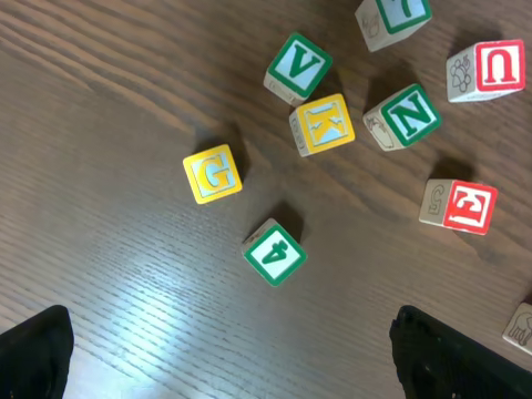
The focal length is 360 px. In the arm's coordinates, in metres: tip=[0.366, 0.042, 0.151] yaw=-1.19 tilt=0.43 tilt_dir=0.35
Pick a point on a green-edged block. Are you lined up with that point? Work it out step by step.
Green-edged block: pixel (276, 255)
Where the gripper would land: (223, 241)
Gap right in the image: about 0.033 m
Gap up in the image: about -0.004 m
Image right, in the arm's axes = (cos(yaw), sin(yaw)) = (cos(-1.19), sin(-1.19)) = (0.372, -0.928)
Image up, in the arm's axes = (-sin(yaw), cos(yaw)) = (0.928, 0.372)
Move = gap right * image right + gap up * image up = 0.033 * (0.372, -0.928) + (-0.004) * (0.928, 0.372) = (0.009, -0.032) m
Target = tip + move = (0.366, 0.042) + (0.009, -0.032) = (0.375, 0.010) m
Length of the move = sqrt(0.009^2 + (-0.032)^2) = 0.033 m
Lined up (within 0.02 m)? 0.033 >= 0.02, so no
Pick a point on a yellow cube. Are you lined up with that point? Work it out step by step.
Yellow cube: pixel (210, 165)
Where the gripper would land: (223, 241)
Gap right in the image: about -0.009 m
Gap up in the image: about 0.051 m
Image right, in the arm's axes = (cos(yaw), sin(yaw)) = (cos(-1.19), sin(-1.19)) = (0.372, -0.928)
Image up, in the arm's axes = (-sin(yaw), cos(yaw)) = (0.928, 0.372)
Move = gap right * image right + gap up * image up = -0.009 * (0.372, -0.928) + 0.051 * (0.928, 0.372) = (0.044, 0.027) m
Target = tip + move = (0.366, 0.042) + (0.044, 0.027) = (0.410, 0.069) m
Length of the move = sqrt(0.044^2 + 0.027^2) = 0.052 m
Lined up (within 0.02 m)? 0.052 >= 0.02, so no
